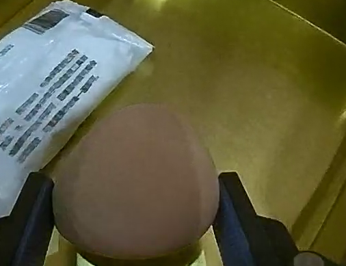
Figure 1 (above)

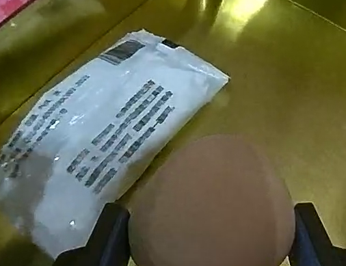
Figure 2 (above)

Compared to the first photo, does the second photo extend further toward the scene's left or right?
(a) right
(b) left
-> (b)
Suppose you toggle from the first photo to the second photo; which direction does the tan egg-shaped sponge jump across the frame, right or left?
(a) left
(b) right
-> (b)
